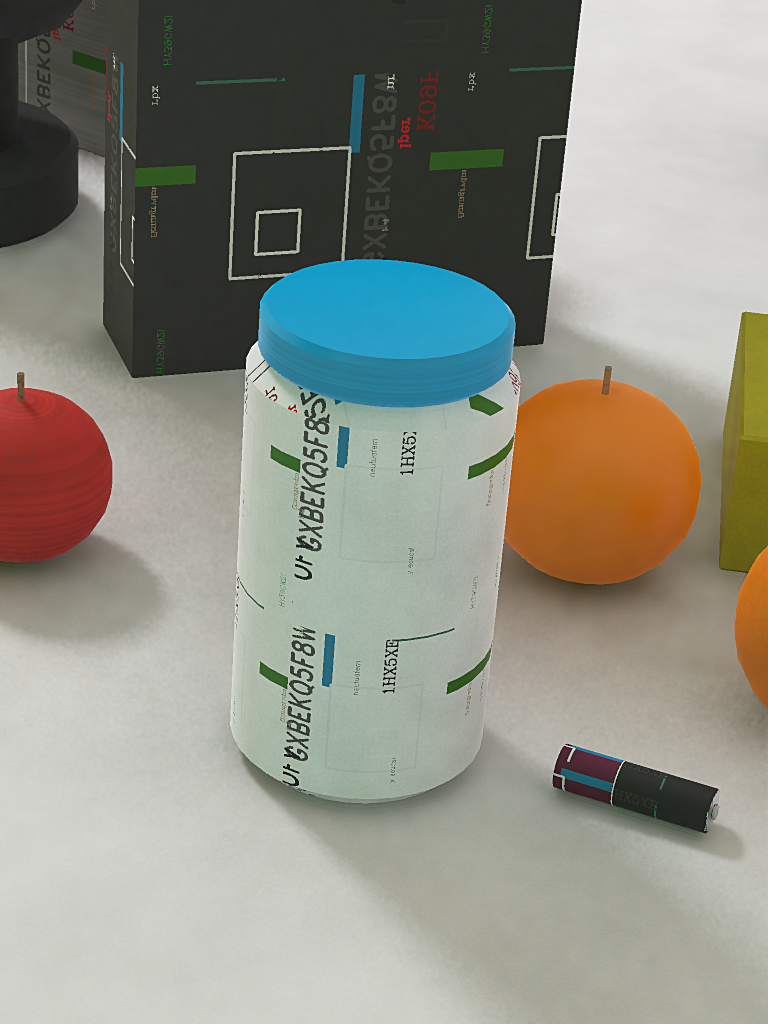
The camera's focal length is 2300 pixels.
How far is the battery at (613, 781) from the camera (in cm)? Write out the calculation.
Actual size: about 5.2 cm
Edges: (555, 764), (717, 812)
Apparent size = sqrt((717 - 555)^2 + (812 - 764)^2) = 169 px
Depth = focal length * actual size / apparent size = 2300 * 5.2 / 169 = 70.8 cm
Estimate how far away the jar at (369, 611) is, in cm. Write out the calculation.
Actual size: about 16.5 cm
Edges: (359, 802), (389, 260)
Apparent size = sqrt((389 - 359)^2 + (802 - 260)^2) = 543 px
Depth = focal length * actual size / apparent size = 2300 * 16.5 / 543 = 69.9 cm
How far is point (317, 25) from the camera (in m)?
0.907
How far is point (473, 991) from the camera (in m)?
0.634
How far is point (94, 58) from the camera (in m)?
1.158
